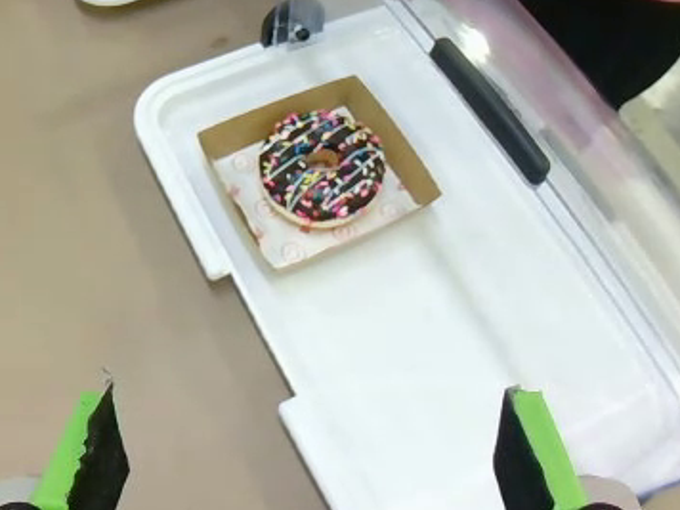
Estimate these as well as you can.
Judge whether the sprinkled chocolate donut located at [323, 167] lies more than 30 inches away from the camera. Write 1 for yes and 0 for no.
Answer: 0
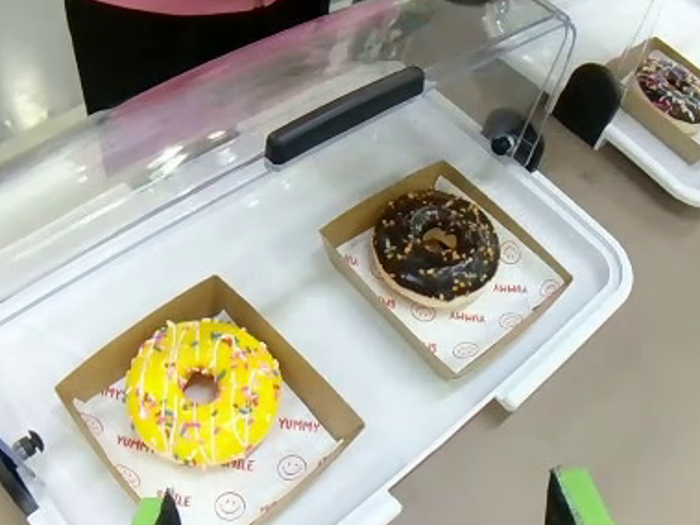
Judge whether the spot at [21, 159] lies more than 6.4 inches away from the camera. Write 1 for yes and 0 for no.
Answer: 1
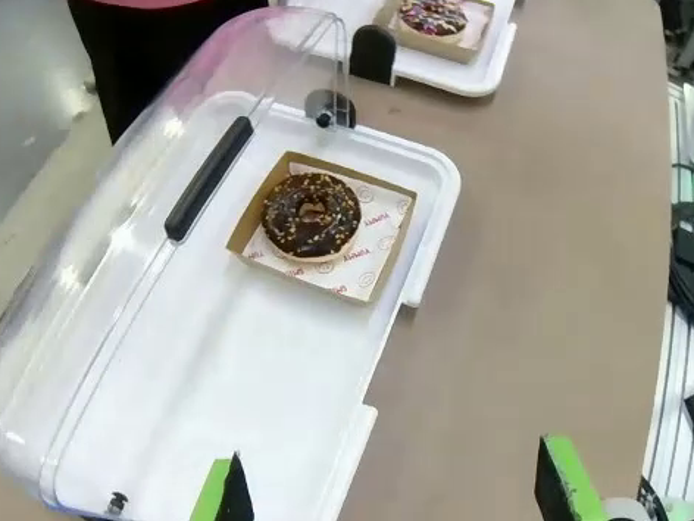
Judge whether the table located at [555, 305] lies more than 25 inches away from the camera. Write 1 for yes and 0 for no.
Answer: 0
